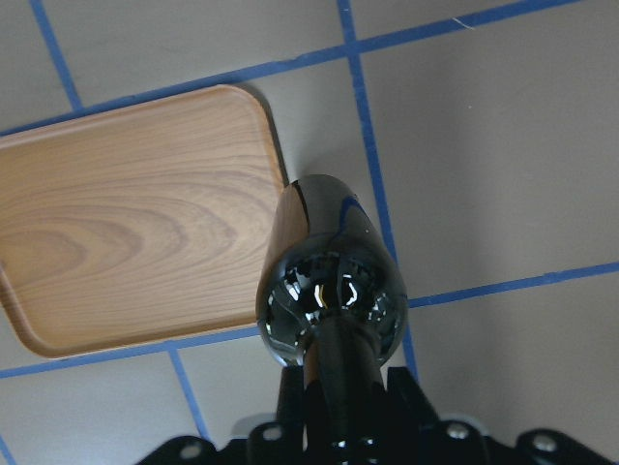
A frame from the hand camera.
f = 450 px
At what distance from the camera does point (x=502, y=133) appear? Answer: Maybe 39.4 centimeters.
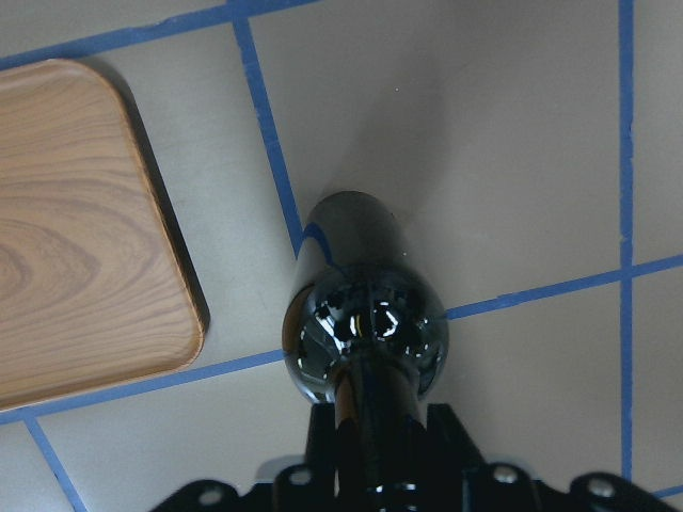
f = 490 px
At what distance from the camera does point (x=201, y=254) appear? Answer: Maybe 35.2 centimeters.
